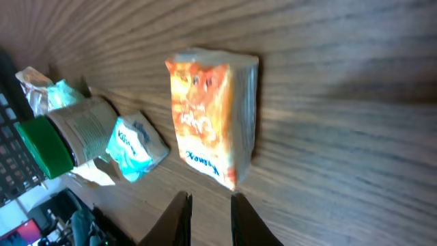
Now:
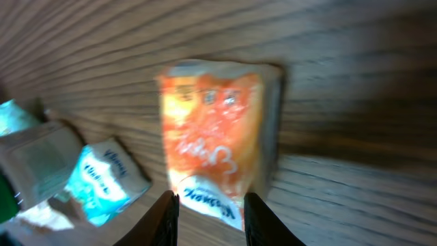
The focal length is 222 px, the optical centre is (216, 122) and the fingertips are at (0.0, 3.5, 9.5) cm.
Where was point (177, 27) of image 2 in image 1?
[182, 21]
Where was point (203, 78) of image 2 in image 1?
[193, 65]
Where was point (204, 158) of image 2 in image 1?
[195, 127]
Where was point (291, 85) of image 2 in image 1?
[268, 71]
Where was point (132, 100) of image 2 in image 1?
[152, 80]
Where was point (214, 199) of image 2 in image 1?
[205, 160]
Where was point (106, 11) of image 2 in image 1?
[129, 7]
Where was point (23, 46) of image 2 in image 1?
[69, 34]
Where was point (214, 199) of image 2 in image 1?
[206, 160]
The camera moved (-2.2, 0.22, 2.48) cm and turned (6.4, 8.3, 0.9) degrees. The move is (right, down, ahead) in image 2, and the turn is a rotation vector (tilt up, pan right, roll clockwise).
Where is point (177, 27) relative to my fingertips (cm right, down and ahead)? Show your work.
Match in image 1: (182, 21)
Lens distortion: small
Without the rotation = (182, 21) rotated by (-6.4, -8.3, -0.9) degrees = (149, 48)
Disparity in x = 149 - 177 = -28 px
Pixels from centre = 149 - 216 = -67 px
Depth = (focal length × move right - pixels from centre × move ahead) / disparity = (222 × (-2.2) - (-67) × 2.48) / (-28) = (-488.4 - (-166.16)) / (-28) = -322.24 / (-28) = 11.5 cm
Right of the camera = (x - centre x) × depth / focal length = (177 - 216) × 11.5 / 222 = -2.0 cm
Down from the camera = (y - centre y) × depth / focal length = (27 - 122) × 11.5 / 222 = -4.9 cm
Offset = (right, down, depth) - fingertips = (-2.0, -4.9, 11.5) - (0.0, 3.5, 9.5) = (-2.0, -8.4, 2.0) cm
Would the fingertips close on that exact spot? no
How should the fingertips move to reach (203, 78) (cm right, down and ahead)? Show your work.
Match in image 1: (193, 65)
Lens distortion: small
Without the rotation = (193, 65) rotated by (-6.4, -8.3, -0.9) degrees = (160, 90)
Disparity in x = 160 - 203 = -43 px
Pixels from centre = 160 - 216 = -56 px
Depth = (focal length × move right - pixels from centre × move ahead) / disparity = (222 × (-2.2) - (-56) × 2.48) / (-43) = (-488.4 - (-138.88)) / (-43) = -349.52 / (-43) = 8.1 cm
Right of the camera = (x - centre x) × depth / focal length = (203 - 216) × 8.1 / 222 = -0.5 cm
Down from the camera = (y - centre y) × depth / focal length = (78 - 122) × 8.1 / 222 = -1.6 cm
Offset = (right, down, depth) - fingertips = (-0.5, -1.6, 8.1) - (0.0, 3.5, 9.5) = (-0.5, -5.1, -1.4) cm
Would the fingertips close on that exact spot? no
